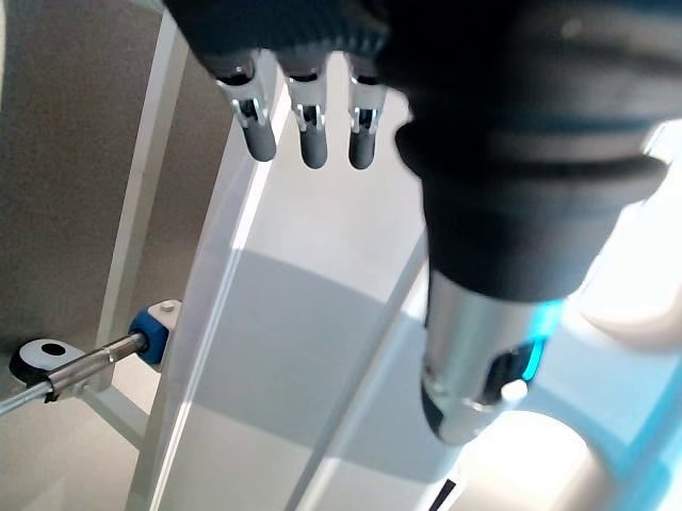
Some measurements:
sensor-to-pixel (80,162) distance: 509 mm.
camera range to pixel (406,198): 200 mm.
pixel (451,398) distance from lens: 89 mm.
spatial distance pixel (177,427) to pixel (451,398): 283 mm.
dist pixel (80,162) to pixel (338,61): 515 mm.
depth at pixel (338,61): 194 mm.
